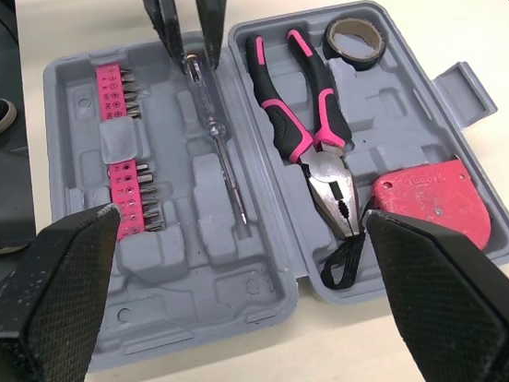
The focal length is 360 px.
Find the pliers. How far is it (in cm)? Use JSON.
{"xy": [318, 152], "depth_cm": 21.6}
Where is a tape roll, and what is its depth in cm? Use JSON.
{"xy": [347, 28], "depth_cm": 26.1}
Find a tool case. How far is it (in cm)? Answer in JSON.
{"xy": [209, 278], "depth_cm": 19.7}
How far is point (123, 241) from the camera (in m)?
0.195
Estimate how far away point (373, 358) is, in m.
0.188
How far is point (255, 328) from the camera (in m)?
0.179
